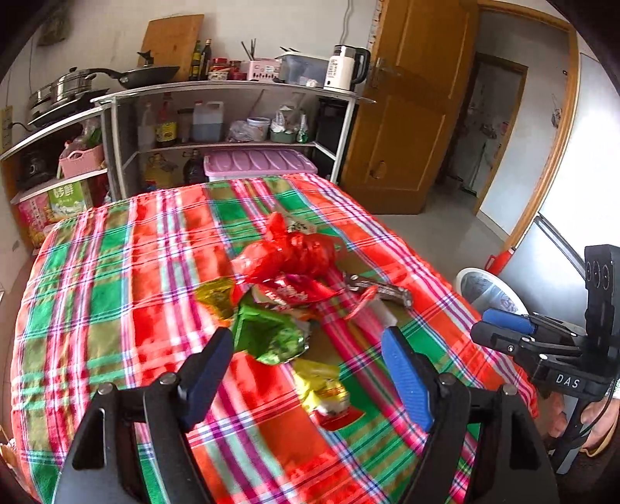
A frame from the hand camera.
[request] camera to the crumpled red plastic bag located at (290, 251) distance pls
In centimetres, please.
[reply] 22.8
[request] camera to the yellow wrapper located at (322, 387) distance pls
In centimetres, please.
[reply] 14.6
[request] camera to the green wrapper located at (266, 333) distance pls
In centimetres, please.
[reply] 17.2
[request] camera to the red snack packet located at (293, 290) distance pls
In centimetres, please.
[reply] 22.4
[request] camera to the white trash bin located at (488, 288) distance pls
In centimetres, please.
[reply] 44.4
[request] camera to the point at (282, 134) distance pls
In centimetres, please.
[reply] 113.9
